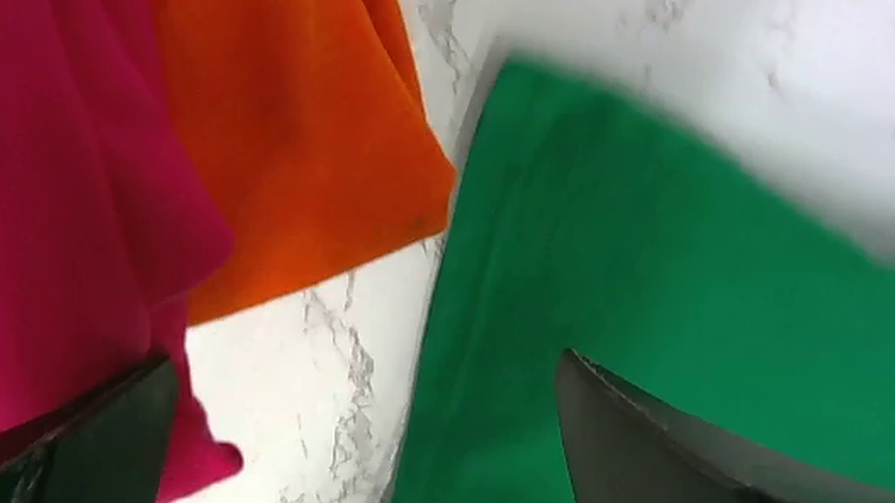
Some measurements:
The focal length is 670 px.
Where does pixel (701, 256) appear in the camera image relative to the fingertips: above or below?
above
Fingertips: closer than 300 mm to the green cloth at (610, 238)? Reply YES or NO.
YES
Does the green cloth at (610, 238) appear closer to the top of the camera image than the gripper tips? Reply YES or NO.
YES
